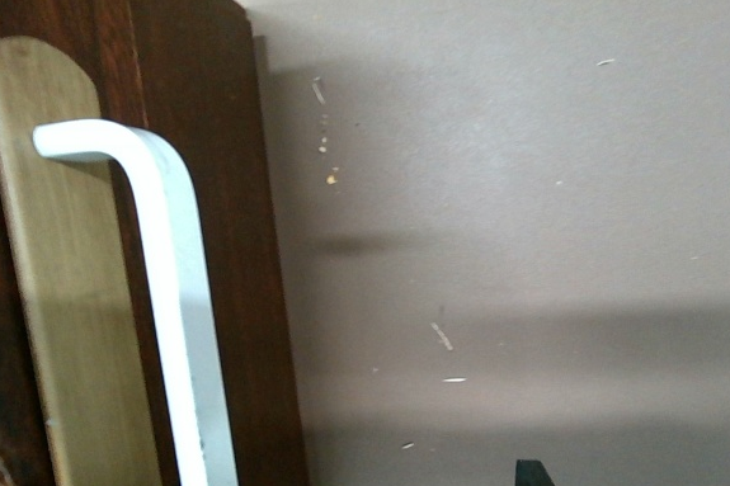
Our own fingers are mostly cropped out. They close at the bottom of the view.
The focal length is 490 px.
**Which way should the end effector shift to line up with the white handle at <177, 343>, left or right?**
left

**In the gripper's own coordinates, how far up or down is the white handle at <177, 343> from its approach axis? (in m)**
0.051 up

